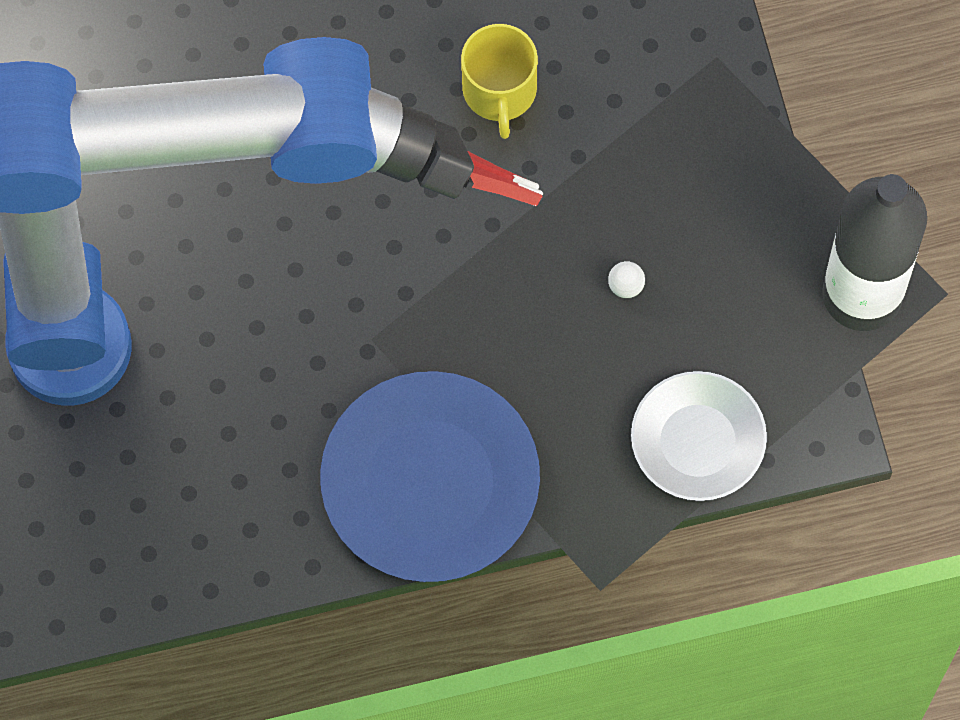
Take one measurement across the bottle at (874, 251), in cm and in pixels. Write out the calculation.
Real span ≈ 8.6 cm
Endpoints: (834, 239), (913, 264)
Span in the image = √((913 − 834)² + (264 − 239)²) = 83 px
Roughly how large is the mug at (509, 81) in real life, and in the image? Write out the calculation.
Real span ≈ 8.1 cm
Endpoints: (462, 81), (536, 81)
Span in the image = 536 − 462 = 74 px
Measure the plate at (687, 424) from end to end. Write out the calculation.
Real span ≈ 14.3 cm
Endpoints: (652, 388), (745, 482)
Span in the image = √((745 − 652)² + (482 − 388)²) = 132 px
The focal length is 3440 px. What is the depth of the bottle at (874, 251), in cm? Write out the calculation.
Distance from the camera = focal length × real span / span in the image = 3440 × 8.6 / 83 = 356.4 cm
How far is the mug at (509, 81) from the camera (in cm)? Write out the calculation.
Distance from the camera = focal length × real span / span in the image = 3440 × 8.1 / 74 = 376.5 cm
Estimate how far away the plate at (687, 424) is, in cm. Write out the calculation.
Distance from the camera = focal length × real span / span in the image = 3440 × 14.3 / 132 = 372.7 cm
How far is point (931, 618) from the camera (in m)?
3.434
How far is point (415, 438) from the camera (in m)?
3.696
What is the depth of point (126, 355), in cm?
370.4
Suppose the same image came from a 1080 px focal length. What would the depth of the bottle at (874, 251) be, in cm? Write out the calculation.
Distance from the camera = focal length × real span / span in the image = 1080 × 8.6 / 83 = 111.9 cm
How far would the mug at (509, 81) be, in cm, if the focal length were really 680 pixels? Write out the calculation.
Distance from the camera = focal length × real span / span in the image = 680 × 8.1 / 74 = 74.4 cm
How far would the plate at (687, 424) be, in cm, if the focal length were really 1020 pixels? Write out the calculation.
Distance from the camera = focal length × real span / span in the image = 1020 × 14.3 / 132 = 110.5 cm
